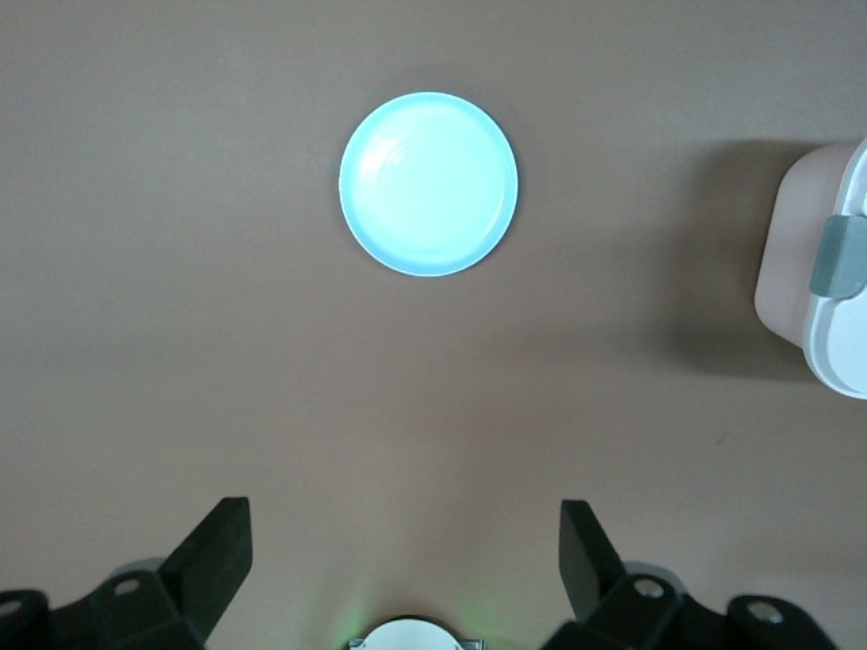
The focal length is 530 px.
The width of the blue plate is 18.5 cm.
